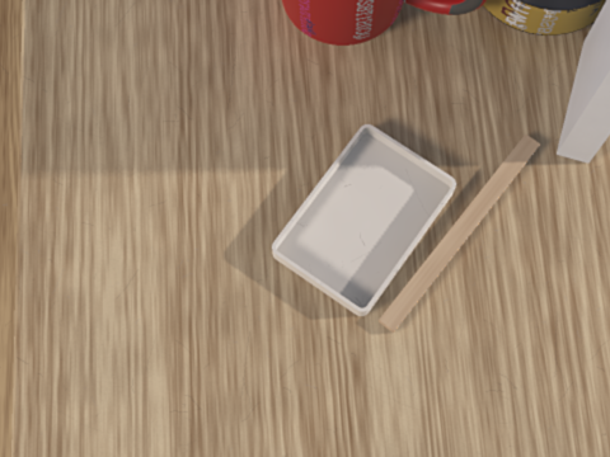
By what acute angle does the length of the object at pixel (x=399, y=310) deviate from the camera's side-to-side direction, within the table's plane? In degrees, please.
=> 52 degrees
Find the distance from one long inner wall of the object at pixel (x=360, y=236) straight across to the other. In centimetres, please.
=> 5.5 centimetres
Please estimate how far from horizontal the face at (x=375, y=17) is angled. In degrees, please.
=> 85 degrees
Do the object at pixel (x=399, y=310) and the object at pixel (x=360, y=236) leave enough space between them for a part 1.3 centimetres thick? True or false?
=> false
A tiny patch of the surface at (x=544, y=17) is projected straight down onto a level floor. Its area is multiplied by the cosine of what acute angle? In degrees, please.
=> 90 degrees
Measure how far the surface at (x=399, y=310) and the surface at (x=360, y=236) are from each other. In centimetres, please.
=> 4.3 centimetres
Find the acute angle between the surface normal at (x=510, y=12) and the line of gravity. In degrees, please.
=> 90 degrees
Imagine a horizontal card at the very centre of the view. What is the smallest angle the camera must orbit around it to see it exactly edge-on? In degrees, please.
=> 72 degrees
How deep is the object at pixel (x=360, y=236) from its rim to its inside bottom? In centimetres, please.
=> 0.8 centimetres
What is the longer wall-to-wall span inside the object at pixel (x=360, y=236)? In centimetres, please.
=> 8.2 centimetres
